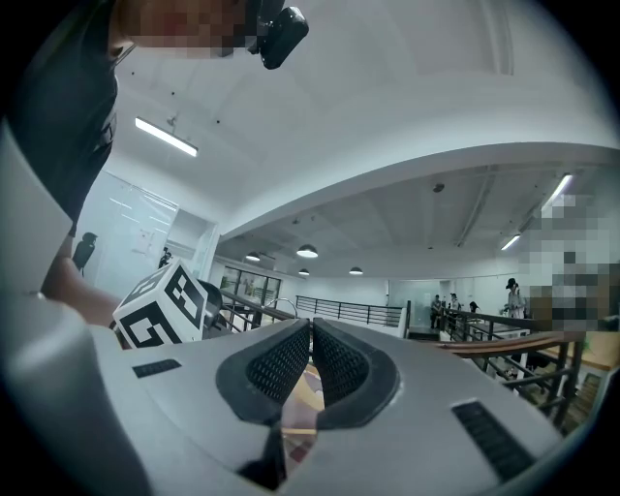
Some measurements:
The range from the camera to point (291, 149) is two hundred twenty-three centimetres.
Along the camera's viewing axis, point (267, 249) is six hundred forty-seven centimetres out.
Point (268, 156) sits two hundred eighty centimetres from the camera.
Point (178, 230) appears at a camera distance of three hundred eighty-eight centimetres.
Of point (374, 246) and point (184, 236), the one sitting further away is point (374, 246).
